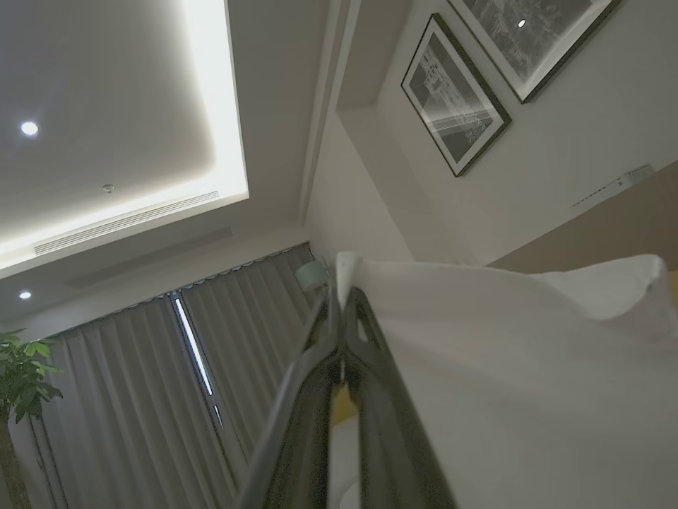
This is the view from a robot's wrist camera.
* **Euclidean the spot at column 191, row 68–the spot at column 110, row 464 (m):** 3.14
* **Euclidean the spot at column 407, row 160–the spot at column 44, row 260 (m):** 2.70
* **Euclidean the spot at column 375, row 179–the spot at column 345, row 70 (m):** 0.59
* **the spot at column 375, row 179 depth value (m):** 1.99
